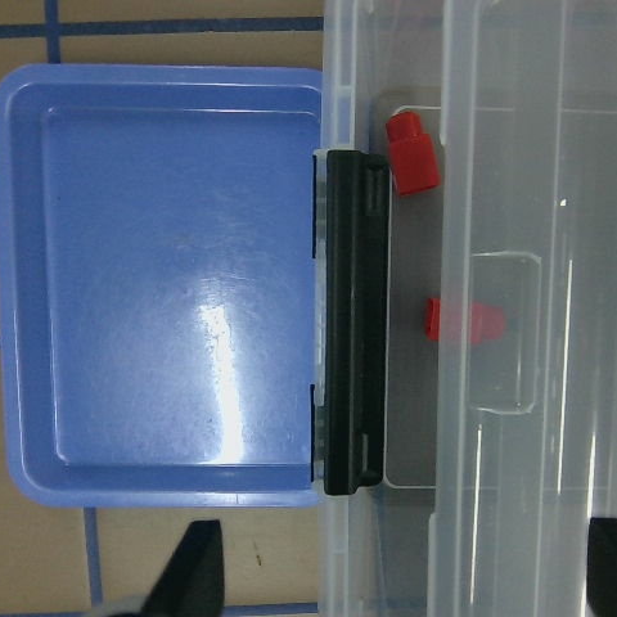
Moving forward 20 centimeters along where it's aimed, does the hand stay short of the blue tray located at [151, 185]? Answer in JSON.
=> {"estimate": true}
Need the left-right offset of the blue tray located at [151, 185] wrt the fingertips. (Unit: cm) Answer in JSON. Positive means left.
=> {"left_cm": 17.7}
